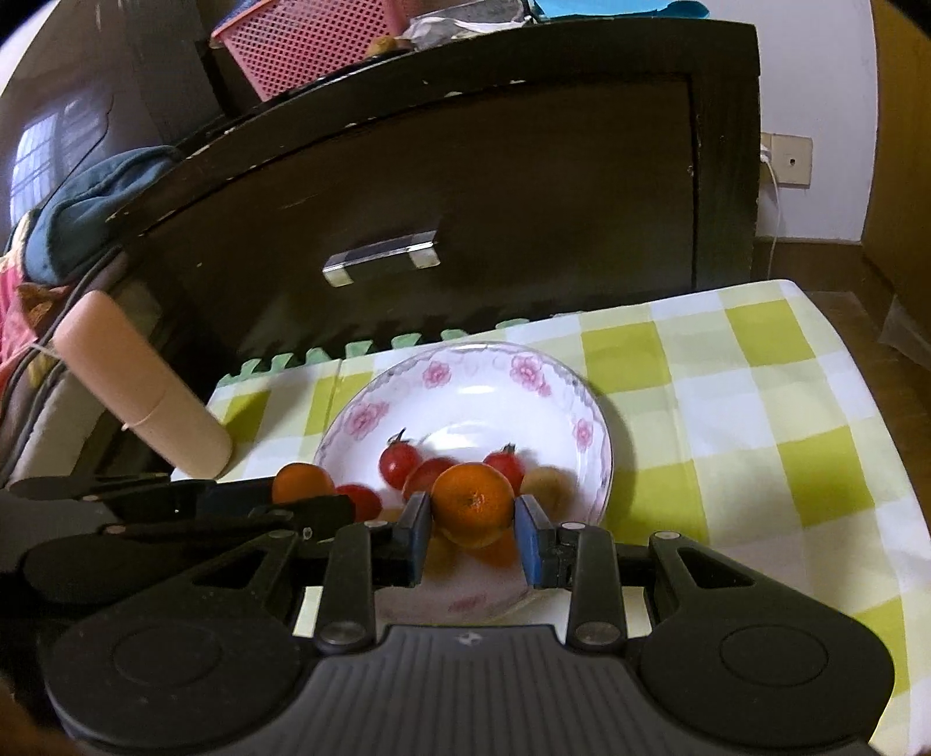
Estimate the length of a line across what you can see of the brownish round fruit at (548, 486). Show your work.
Actual span: about 2.7 cm
Opposite edges: (529, 471), (570, 504)
Span in the image = sqrt((570 - 529)^2 + (504 - 471)^2) = 53 px
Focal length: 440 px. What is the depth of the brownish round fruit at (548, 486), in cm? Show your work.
Depth = focal length * actual span / span in the image = 440 * 2.7 / 53 = 22.4 cm
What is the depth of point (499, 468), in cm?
22.8
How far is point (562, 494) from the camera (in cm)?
21.3
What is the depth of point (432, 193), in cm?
26.2
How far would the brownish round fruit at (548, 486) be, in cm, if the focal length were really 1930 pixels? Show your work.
Depth = focal length * actual span / span in the image = 1930 * 2.7 / 53 = 98.3 cm
